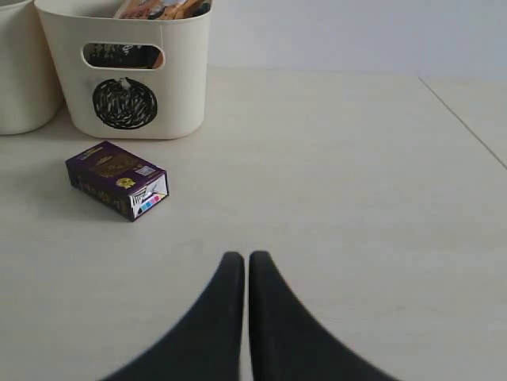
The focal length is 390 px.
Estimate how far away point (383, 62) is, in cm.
66.8
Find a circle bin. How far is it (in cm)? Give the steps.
Location: (183, 86)
Edge pixels: (56, 69), (206, 69)
Size in pixels = 206 - 56 = 150 px
Real size ≈ 15.7 cm
Depth = focal length × real size / size in pixels = 390 × 15.7 / 150 = 40.8 cm
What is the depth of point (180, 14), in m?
0.445
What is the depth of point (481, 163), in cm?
48.4
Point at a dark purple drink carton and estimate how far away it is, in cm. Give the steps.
Location: (116, 178)
Edge pixels: (78, 154), (159, 202)
Size in pixels = √((159 - 78)² + (202 - 154)²) = 94 px
Real size ≈ 9.4 cm
Depth = focal length × real size / size in pixels = 390 × 9.4 / 94 = 39.0 cm
